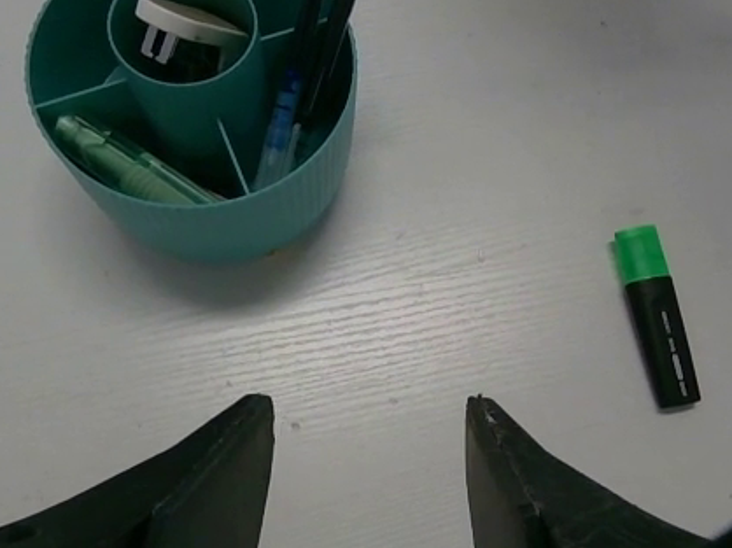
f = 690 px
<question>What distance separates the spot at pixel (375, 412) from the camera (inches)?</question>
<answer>14.5 inches</answer>
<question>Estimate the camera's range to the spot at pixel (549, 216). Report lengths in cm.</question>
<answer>41.2 centimeters</answer>
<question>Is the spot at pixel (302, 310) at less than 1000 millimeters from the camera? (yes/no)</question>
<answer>Yes</answer>
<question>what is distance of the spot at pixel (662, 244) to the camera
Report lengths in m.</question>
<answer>0.409 meters</answer>
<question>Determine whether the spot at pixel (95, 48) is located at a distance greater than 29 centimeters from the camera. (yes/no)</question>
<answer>Yes</answer>
